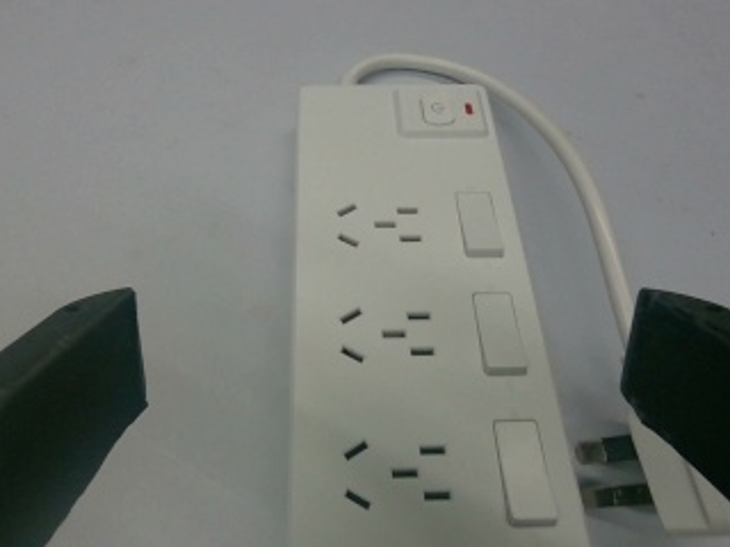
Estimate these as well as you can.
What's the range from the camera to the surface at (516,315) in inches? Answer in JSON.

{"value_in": 6.9}

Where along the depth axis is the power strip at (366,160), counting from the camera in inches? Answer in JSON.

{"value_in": 8.0}

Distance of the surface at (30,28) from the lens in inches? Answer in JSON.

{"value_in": 10.5}

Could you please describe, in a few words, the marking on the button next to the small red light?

A small power symbol

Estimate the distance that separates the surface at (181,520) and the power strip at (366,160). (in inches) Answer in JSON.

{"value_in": 5.8}

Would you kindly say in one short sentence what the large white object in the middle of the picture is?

It is a white power strip.

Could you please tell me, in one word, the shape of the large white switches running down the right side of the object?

Rectangular

